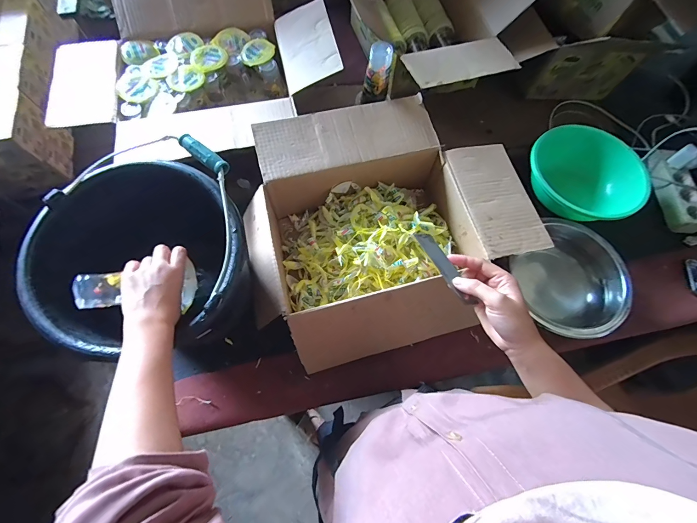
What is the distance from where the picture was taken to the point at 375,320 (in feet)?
1.71

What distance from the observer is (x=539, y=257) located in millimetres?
662

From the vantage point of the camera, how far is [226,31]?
72.1 cm

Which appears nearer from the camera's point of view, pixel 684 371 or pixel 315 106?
pixel 315 106

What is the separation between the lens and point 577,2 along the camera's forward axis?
736 mm

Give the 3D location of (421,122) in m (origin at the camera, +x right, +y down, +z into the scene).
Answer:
(0.137, -0.263, 0.618)

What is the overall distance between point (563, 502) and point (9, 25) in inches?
86.90

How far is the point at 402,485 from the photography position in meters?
0.23

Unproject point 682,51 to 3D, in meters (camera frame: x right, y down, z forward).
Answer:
(0.811, -0.509, 0.792)

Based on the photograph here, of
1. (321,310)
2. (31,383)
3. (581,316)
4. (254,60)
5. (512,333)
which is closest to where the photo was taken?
(512,333)

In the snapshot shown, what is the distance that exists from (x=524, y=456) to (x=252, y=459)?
3.683 feet

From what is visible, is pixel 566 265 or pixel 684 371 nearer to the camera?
pixel 566 265

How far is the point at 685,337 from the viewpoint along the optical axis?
0.85 metres

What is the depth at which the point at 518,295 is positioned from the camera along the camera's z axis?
35.8cm

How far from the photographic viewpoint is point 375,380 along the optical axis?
60.7 cm

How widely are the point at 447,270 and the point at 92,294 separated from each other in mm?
422

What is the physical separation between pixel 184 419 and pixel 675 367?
1.49 meters

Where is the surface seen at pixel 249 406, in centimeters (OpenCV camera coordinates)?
(-17.0, 24.8, 55.9)

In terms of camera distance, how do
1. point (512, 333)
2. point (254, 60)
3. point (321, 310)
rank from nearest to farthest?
point (512, 333)
point (321, 310)
point (254, 60)

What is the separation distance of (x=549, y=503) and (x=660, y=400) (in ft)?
3.78

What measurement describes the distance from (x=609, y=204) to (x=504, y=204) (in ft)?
1.07

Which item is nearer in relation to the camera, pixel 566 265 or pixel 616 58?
pixel 566 265

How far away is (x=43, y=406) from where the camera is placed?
1066mm
